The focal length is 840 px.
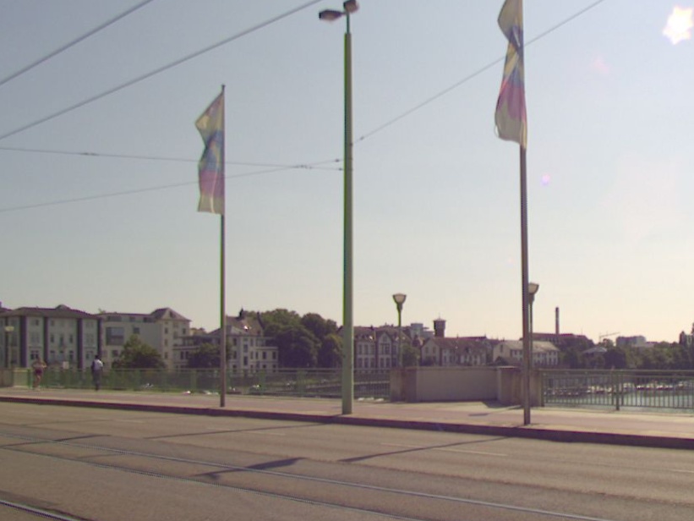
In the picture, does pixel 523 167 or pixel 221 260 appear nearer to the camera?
pixel 523 167

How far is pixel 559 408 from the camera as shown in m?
22.6

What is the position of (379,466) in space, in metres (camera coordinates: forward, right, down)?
(12.05, 0.48, 2.89)

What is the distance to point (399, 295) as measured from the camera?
90.7ft

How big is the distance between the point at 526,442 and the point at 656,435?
8.18 feet

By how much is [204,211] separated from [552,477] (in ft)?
60.6

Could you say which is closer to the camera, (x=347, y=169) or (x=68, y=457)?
(x=68, y=457)

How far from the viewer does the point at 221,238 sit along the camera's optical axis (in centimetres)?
2744

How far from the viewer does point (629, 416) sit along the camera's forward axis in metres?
19.3

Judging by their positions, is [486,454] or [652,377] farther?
[652,377]

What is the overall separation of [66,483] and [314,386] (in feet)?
68.8

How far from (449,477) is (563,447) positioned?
605cm

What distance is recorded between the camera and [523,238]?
18.2m

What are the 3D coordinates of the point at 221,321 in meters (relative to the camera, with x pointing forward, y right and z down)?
(27.13, -3.84, 1.90)

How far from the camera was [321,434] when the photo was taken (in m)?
18.3

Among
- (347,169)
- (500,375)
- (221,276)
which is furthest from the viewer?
(221,276)

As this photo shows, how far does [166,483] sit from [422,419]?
11.1 meters

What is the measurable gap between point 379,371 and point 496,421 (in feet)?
31.3

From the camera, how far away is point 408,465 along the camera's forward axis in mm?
11778

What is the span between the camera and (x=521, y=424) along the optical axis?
18252 mm

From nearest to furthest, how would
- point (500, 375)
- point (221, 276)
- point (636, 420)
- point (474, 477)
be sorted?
point (474, 477)
point (636, 420)
point (500, 375)
point (221, 276)

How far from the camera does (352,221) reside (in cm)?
2303

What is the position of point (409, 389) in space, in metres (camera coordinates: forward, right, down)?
(26.73, 2.03, 4.00)
